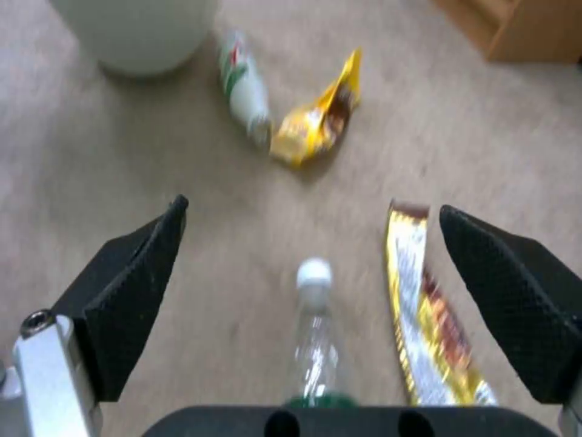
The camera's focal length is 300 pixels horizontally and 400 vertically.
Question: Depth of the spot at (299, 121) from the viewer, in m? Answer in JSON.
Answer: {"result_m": 0.33}

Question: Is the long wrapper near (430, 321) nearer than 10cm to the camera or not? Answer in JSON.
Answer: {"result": false}

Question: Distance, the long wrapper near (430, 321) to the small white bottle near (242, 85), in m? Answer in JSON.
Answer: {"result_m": 0.27}

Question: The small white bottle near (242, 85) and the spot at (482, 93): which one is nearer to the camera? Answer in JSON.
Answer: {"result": "small white bottle near (242, 85)"}

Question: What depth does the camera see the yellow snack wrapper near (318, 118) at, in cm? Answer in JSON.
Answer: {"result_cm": 35}

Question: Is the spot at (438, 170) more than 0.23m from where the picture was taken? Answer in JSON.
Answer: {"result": true}

